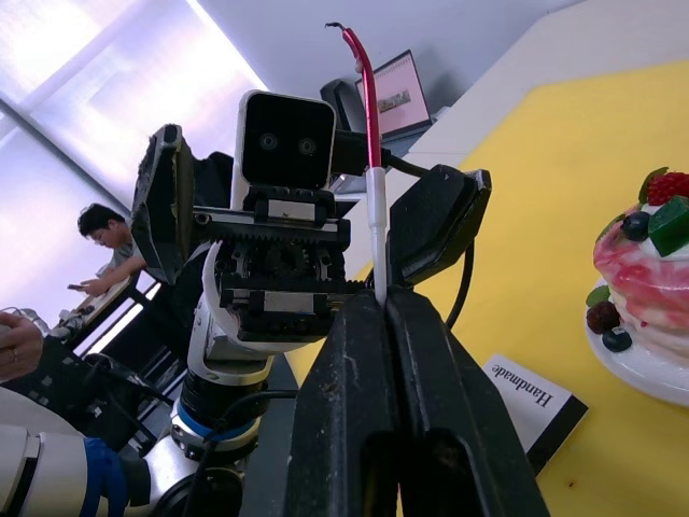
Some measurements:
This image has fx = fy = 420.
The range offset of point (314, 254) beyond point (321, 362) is 10.5 cm.
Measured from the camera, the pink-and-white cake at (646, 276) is 19.6 cm away.
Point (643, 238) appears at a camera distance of 20.2 cm.
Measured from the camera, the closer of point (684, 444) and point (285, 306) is point (285, 306).
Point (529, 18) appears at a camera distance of 84.7 cm.
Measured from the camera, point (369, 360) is 6.7 cm away.
